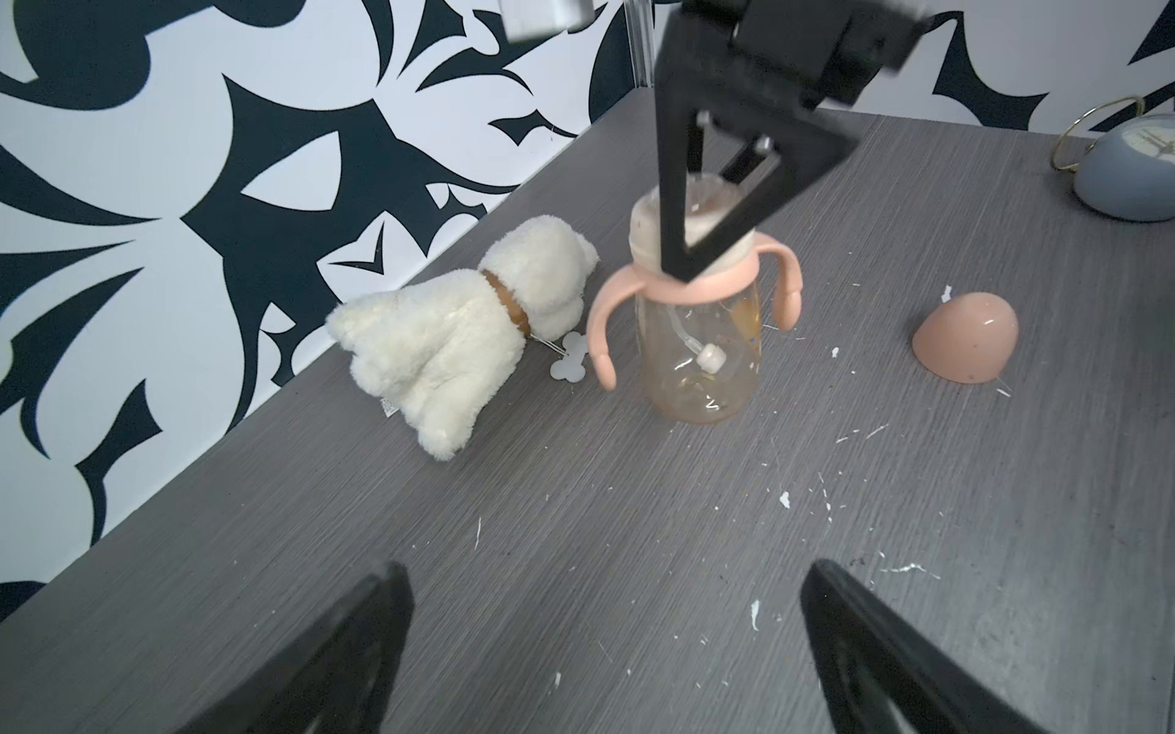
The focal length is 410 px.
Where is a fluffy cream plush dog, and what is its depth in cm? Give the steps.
Location: (434, 340)
Endpoints: (381, 396), (553, 216)
Span in pixels = √((553 − 381)² + (396 − 216)²) = 249 px
Real span ≈ 21.0 cm
Depth = focal length × real span / span in pixels = 410 × 21.0 / 249 = 34.6 cm
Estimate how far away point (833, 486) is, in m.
0.296
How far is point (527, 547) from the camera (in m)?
0.316
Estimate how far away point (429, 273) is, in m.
0.569
